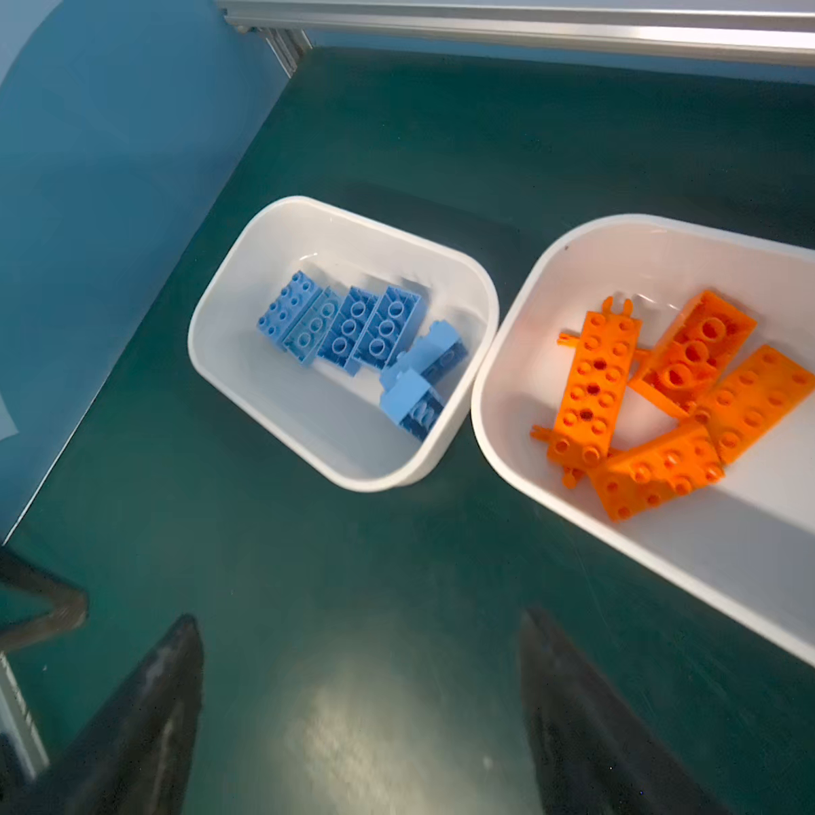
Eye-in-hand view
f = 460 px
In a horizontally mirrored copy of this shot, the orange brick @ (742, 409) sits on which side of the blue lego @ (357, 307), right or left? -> left
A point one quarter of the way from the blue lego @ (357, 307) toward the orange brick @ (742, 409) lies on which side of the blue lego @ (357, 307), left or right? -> right
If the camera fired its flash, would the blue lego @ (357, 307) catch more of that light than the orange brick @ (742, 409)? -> no
